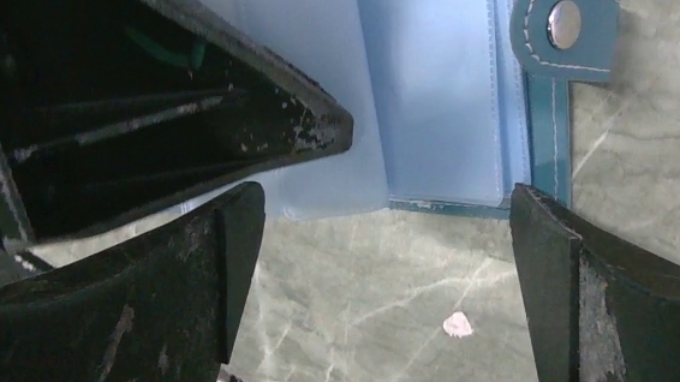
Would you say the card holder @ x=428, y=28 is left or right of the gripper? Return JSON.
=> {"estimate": "right"}
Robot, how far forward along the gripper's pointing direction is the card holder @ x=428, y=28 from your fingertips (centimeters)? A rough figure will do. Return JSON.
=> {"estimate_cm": 4}
